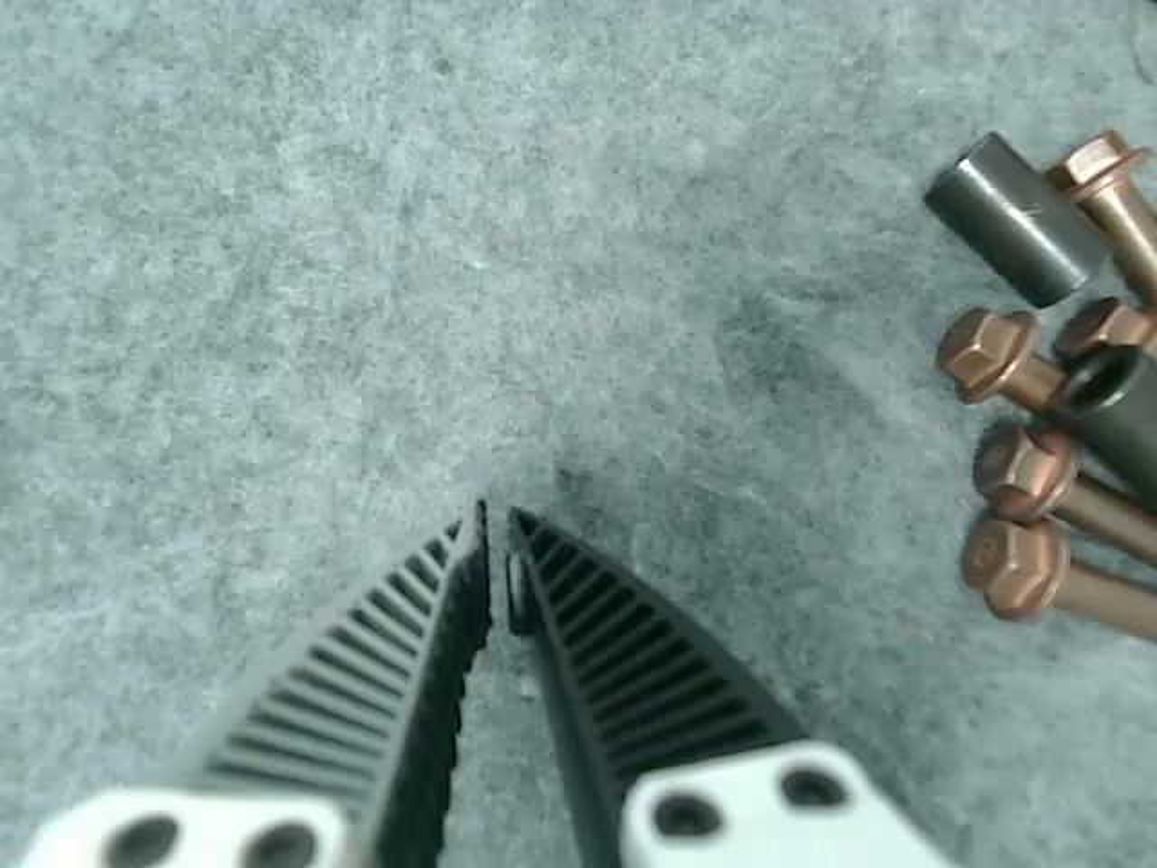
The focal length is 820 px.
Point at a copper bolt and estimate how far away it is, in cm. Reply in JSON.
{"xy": [989, 357], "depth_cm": 16.3}
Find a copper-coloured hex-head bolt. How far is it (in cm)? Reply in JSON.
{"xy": [1103, 158], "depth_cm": 16.7}
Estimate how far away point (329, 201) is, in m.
0.167
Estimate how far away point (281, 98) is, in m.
0.168
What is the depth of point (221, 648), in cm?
16.0
